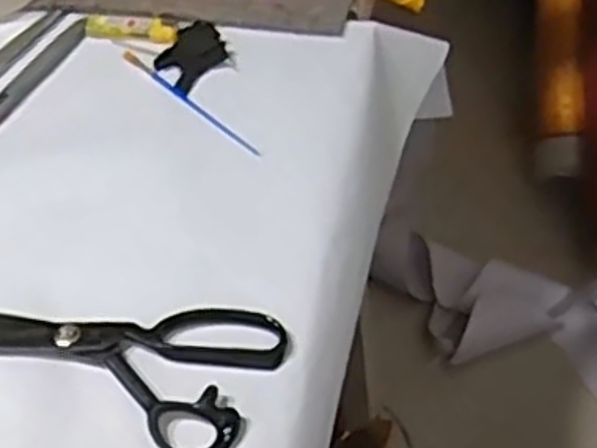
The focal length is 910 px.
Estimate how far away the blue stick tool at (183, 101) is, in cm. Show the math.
Edge pixels: (123, 51), (256, 156)
Physical size across the view ≈ 13.4 cm
Size in pixels = √((256 - 123)² + (156 - 51)²) = 169 px
Distance = focal length · physical size / size in pixels = 910 · 13.4 / 169 = 72.2 cm
